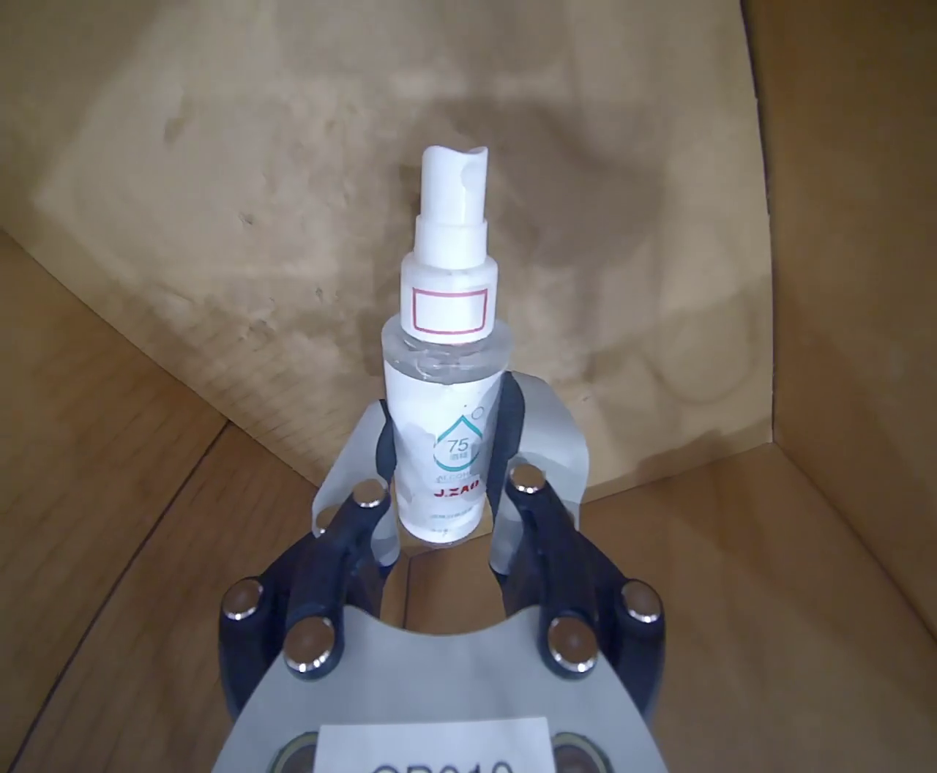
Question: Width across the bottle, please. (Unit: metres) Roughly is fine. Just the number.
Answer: 0.04

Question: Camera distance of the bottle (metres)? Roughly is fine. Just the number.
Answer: 0.09

